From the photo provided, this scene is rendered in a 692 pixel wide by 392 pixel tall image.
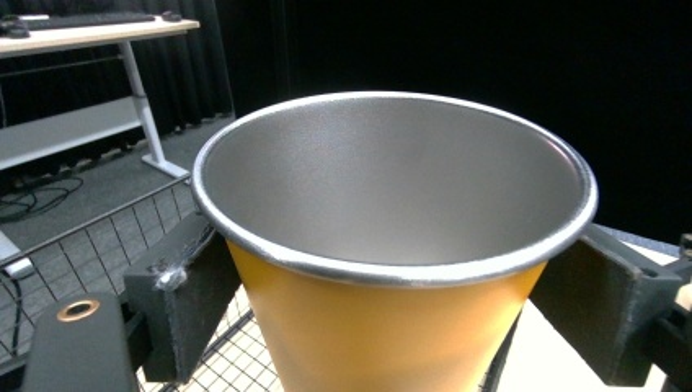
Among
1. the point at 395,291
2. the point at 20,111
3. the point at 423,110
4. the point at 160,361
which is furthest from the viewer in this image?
the point at 20,111

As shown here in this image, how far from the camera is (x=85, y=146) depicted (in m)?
1.93

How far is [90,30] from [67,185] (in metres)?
0.90

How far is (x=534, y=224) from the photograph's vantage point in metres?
0.07

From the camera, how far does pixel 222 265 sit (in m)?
0.08

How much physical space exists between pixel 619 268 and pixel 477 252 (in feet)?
0.11

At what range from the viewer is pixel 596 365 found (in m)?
0.07

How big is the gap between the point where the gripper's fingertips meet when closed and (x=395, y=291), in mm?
68

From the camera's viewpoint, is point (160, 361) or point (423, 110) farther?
point (423, 110)

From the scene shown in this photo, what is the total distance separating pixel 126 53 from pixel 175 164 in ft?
2.03

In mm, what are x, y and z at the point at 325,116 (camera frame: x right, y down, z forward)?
(-5, -21, 96)

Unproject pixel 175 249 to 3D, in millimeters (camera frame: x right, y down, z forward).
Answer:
(-33, 11, 69)

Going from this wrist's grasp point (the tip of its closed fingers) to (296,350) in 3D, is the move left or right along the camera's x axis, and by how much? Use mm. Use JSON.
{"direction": "left", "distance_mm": 19}

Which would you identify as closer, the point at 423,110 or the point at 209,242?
the point at 209,242

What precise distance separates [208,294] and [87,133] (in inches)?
79.80

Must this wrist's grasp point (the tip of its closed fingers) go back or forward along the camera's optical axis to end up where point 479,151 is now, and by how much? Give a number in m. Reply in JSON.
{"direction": "back", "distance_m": 0.023}

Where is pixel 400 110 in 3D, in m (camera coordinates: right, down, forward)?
(0.015, -0.023, 0.096)

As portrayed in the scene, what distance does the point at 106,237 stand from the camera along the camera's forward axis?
1434 mm

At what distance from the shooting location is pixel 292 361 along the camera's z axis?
0.07m

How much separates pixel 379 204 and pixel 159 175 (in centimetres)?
200.5

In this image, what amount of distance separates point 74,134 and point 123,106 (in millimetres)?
251

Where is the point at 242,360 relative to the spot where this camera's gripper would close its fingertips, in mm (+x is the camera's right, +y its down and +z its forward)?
(-97, 133, 185)

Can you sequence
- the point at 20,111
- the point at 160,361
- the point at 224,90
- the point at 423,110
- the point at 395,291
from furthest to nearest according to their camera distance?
the point at 224,90 → the point at 20,111 → the point at 423,110 → the point at 160,361 → the point at 395,291

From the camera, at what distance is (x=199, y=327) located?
72mm

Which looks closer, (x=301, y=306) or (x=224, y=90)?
(x=301, y=306)

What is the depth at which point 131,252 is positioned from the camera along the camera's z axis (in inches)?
53.01

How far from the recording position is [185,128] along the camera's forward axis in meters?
2.33
